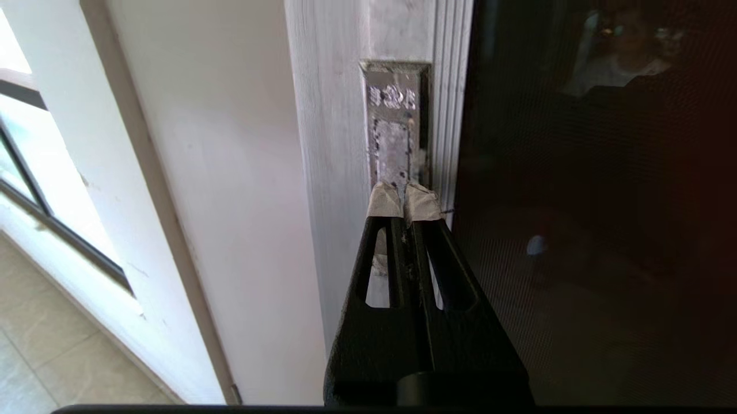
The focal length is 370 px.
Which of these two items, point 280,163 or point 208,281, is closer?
point 280,163

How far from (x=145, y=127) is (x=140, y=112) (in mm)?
28

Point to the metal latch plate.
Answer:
(396,132)

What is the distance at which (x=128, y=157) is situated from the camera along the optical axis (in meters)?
0.711

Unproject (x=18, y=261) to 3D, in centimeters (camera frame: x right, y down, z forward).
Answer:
(-206.5, 30.2, 214.8)

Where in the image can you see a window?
(35,189)

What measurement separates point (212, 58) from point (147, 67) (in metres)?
0.161

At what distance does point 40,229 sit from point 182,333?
1.198m

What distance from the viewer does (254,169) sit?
20.63 inches

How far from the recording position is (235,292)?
0.747 m

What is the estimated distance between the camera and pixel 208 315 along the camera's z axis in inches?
35.44

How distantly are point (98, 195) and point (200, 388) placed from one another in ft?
2.242

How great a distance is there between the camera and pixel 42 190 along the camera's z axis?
1.612 m

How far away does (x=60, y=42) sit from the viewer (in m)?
0.649

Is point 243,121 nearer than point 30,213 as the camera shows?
Yes

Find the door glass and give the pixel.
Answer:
(576, 241)

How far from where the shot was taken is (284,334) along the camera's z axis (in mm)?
718

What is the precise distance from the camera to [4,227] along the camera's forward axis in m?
2.158

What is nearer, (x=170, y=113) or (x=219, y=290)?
(x=170, y=113)

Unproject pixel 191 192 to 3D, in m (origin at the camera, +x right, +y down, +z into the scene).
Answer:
(-0.317, -0.030, 0.656)
